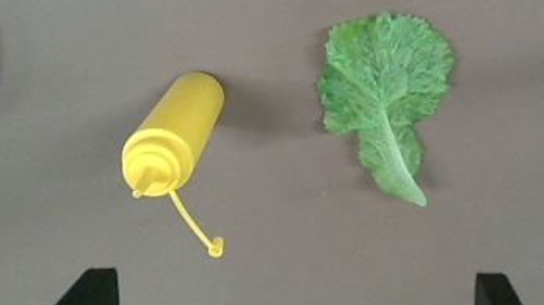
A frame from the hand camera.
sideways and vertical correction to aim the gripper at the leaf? 5.4 cm right, 2.1 cm up
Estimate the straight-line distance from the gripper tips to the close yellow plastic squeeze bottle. roughly 23.9 cm
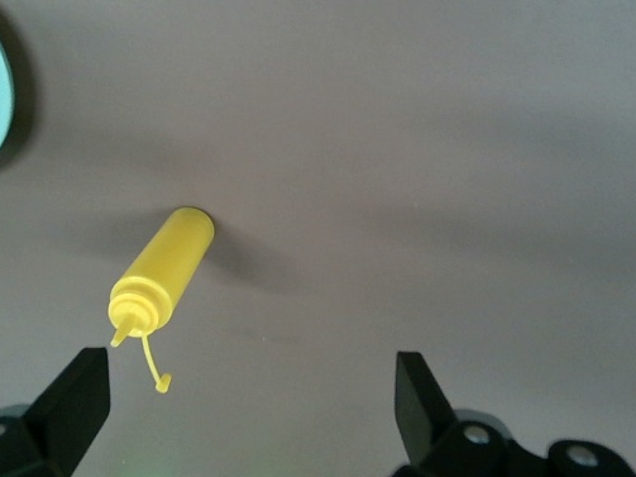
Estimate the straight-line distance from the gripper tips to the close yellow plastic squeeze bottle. roughly 19.7 cm
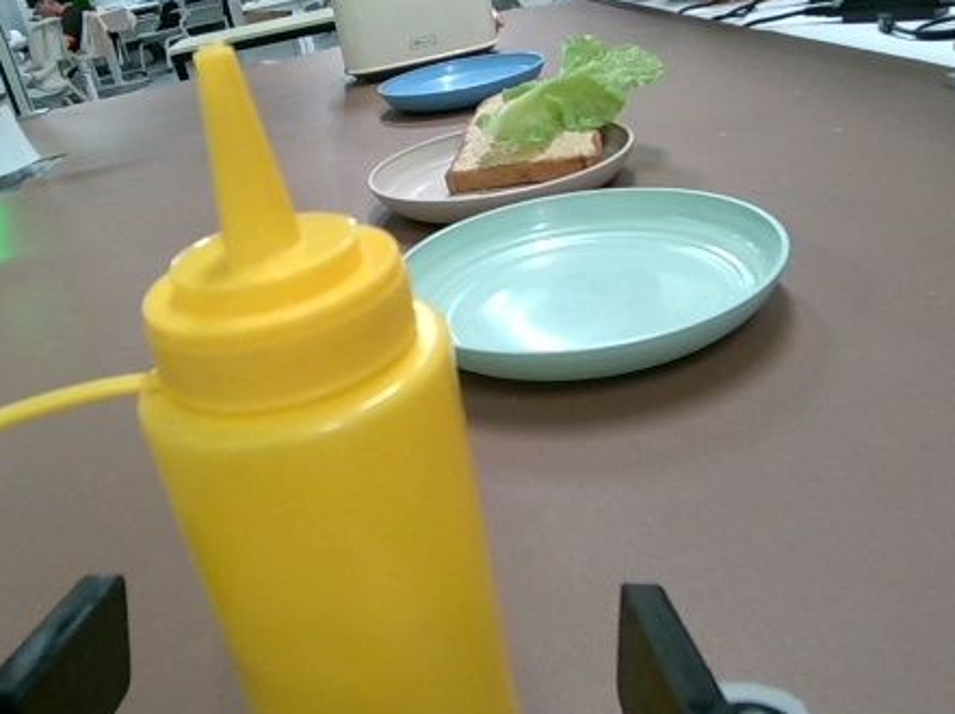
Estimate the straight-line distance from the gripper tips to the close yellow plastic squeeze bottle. roughly 8.1 cm
